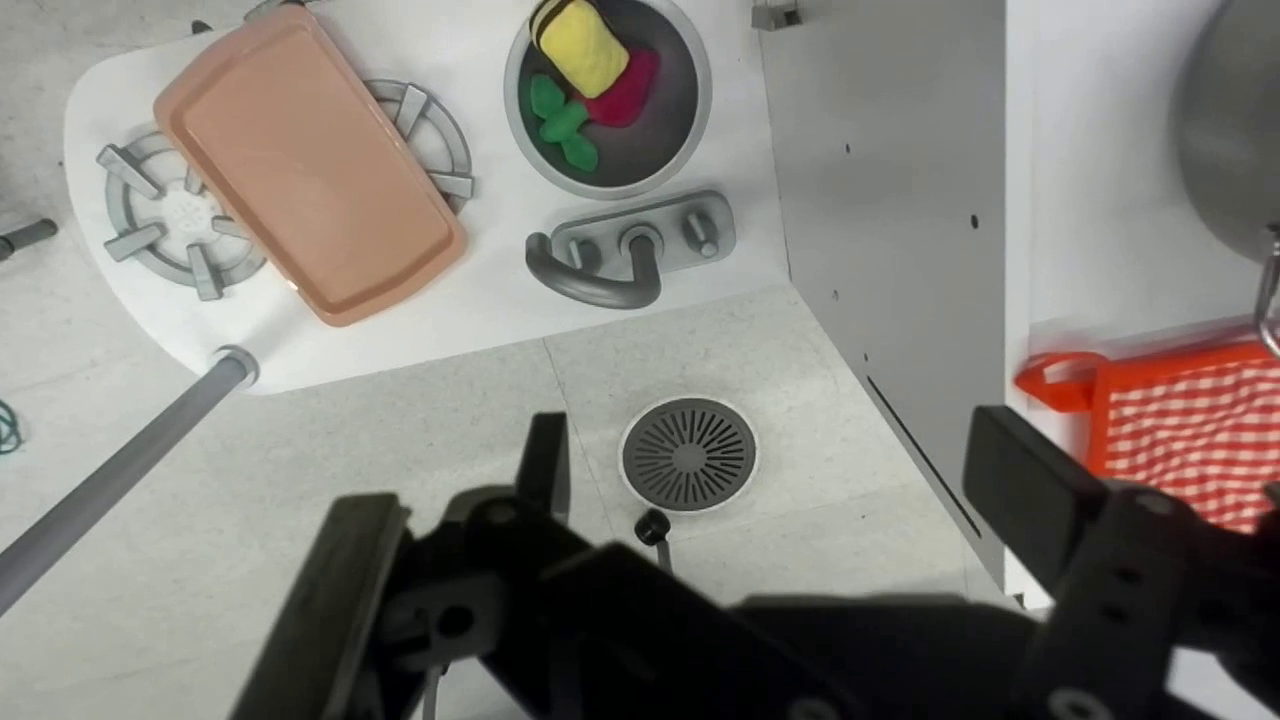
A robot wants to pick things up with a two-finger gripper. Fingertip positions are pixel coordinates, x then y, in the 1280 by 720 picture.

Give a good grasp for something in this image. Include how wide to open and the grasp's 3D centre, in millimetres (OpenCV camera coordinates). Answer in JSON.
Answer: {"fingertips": [[556, 230], [585, 311]], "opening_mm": 61, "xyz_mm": [-46, -60, 503]}

